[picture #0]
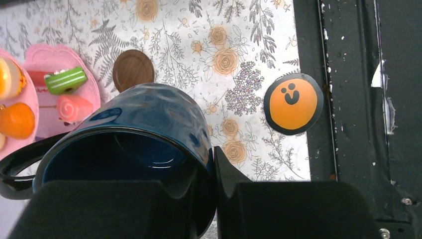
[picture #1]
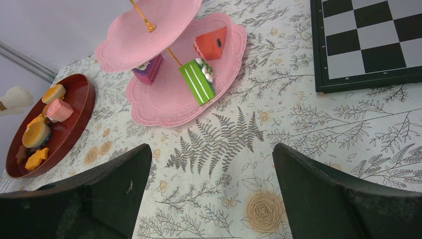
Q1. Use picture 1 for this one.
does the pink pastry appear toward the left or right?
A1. left

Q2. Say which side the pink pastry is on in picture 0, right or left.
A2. left

